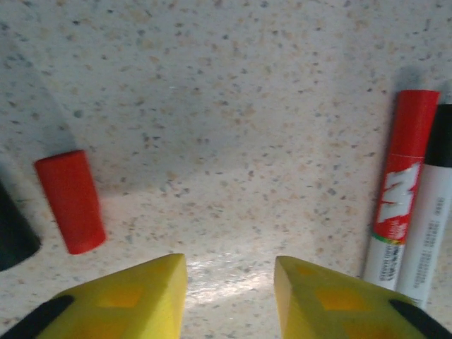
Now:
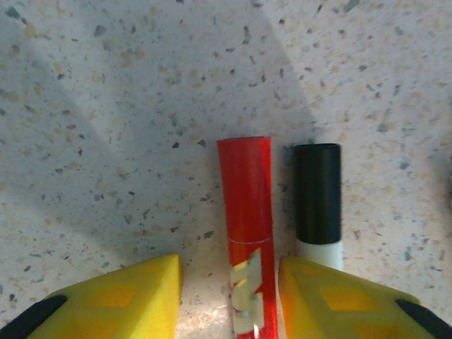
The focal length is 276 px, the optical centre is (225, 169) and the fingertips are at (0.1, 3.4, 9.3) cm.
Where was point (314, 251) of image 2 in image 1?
[436, 171]
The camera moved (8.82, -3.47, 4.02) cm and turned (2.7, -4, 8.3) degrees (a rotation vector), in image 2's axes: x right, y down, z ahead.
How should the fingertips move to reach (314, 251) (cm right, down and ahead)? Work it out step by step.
Match in image 1: (436, 171)
Lens distortion: small
With the camera's turn undone = (436, 171) rotated by (-2.7, 4, -8.3) degrees = (467, 151)
Disparity in x = 467 - 314 = 153 px
Pixels from centre = 467 - 225 = 242 px
Depth = (focal length * move right - pixels from centre * move ahead) / disparity = (276 * 8.82 - 242 * 4.02) / 153 = (2434.32 - 972.84) / 153 = 1461.48 / 153 = 9.6 cm
Right of the camera = (x - centre x) * depth / focal length = (314 - 225) * 9.6 / 276 = 3.1 cm
Down from the camera = (y - centre y) * depth / focal length = (251 - 169) * 9.6 / 276 = 2.9 cm
From the fingertips = (right, down, depth) - fingertips = (3.1, 2.9, 9.6) - (0.1, 3.4, 9.3) = (3.0, -0.5, 0.3) cm
Between the fingers? maybe
